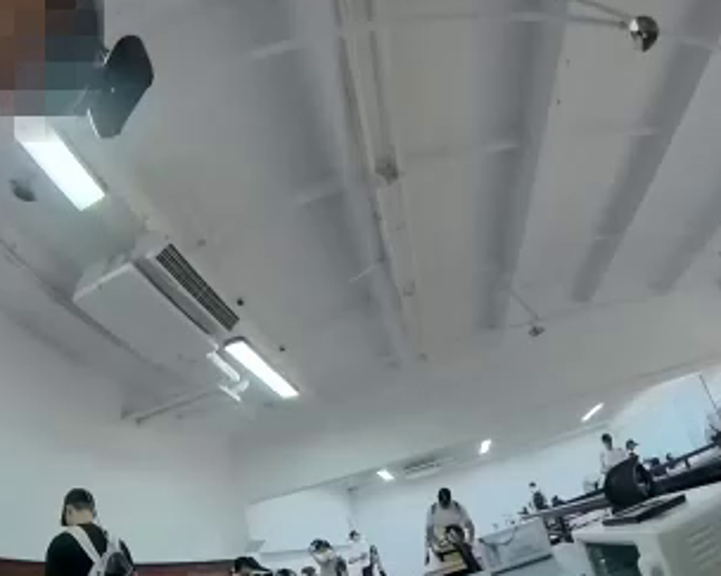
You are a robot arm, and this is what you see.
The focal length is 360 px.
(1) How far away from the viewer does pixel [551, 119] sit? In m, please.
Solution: 2.44 metres
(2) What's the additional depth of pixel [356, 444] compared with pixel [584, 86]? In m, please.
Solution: 2.00 metres
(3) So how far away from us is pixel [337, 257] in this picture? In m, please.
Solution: 3.31 metres
